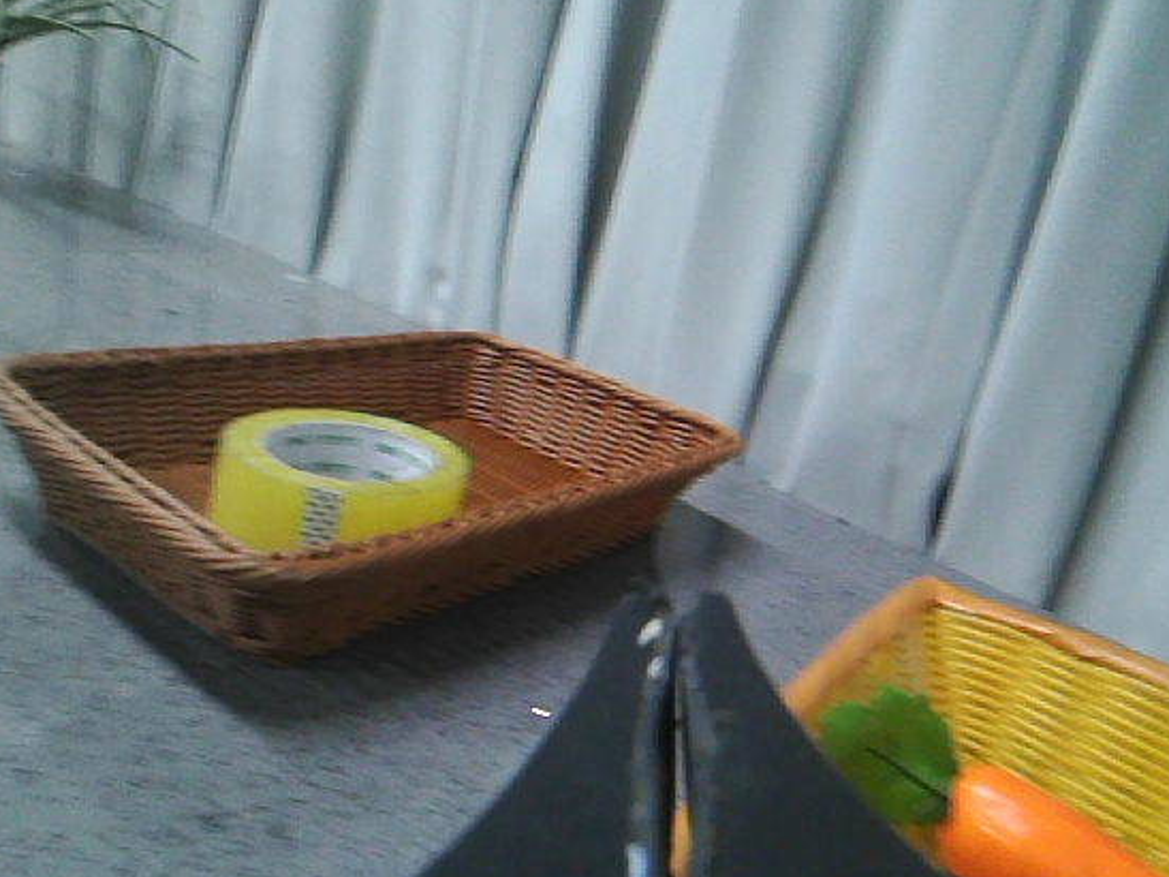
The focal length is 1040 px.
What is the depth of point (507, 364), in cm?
71.1
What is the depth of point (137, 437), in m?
0.538
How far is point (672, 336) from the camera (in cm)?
79.6
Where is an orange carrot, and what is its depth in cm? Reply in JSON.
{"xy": [1014, 841], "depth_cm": 35.7}
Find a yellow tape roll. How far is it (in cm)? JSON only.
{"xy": [306, 478], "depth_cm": 43.9}
